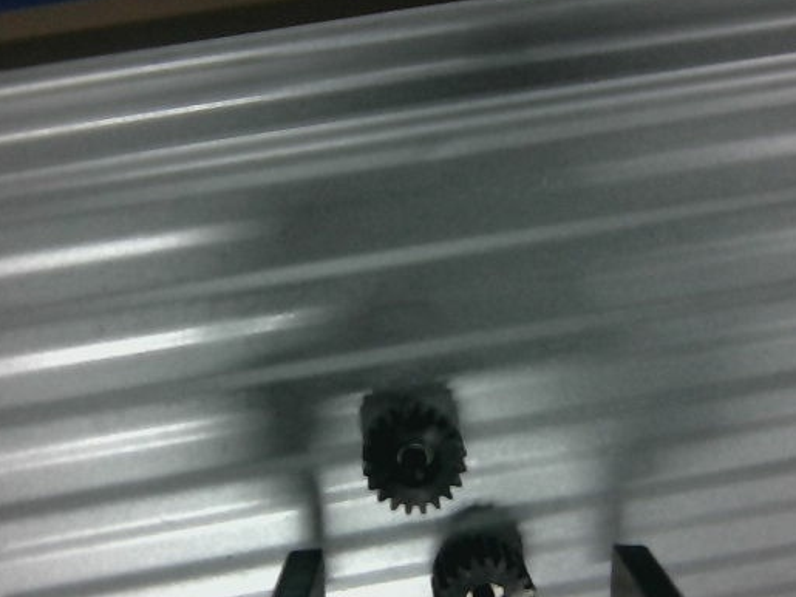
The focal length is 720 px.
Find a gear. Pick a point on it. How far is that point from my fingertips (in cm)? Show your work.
Where the fingertips would meet: at (465, 583), depth ≈ 16.0 cm
Gear: at (411, 449), depth ≈ 14.9 cm
Ahead = object depth - fingertip depth = 14.9 - 16.0 = -1.1 cm
Right of the fingertips ≈ -1.2 cm
Down from the fingertips ≈ -3.2 cm
Distance = √(ahead² + right² + down²) = √((-1.1)² + (-1.2)² + (-3.2)²) = 3.6 cm
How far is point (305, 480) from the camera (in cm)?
15.7
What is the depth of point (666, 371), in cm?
15.9
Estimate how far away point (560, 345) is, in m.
0.156
